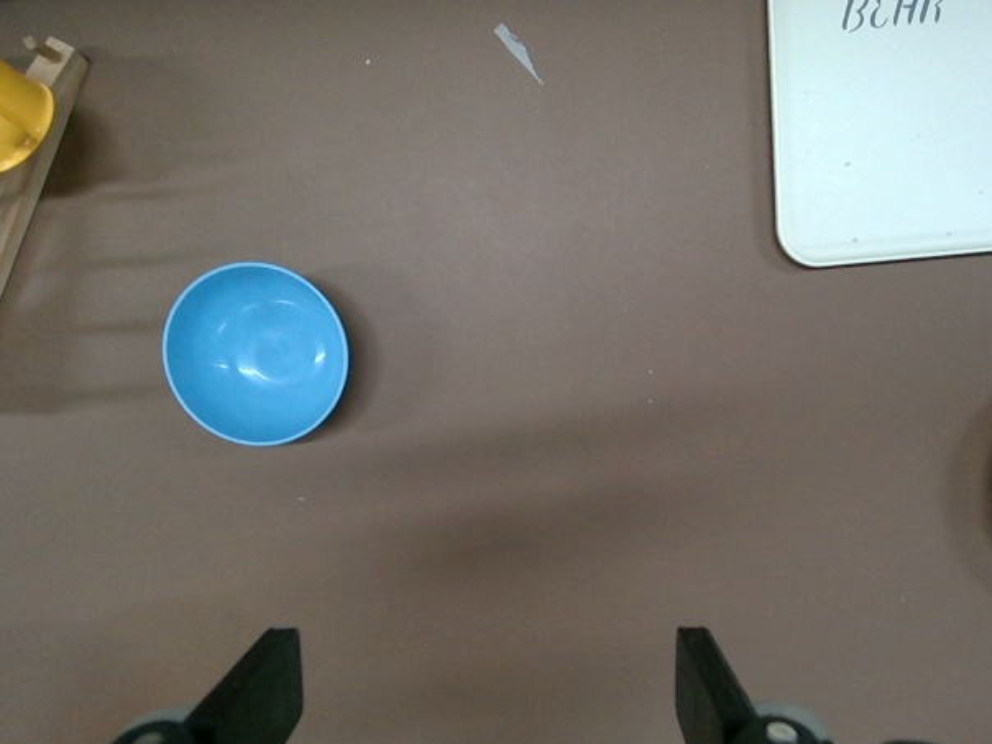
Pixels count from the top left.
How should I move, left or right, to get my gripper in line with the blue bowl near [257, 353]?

I'm going with left.

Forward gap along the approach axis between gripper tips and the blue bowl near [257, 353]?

13.6 inches.

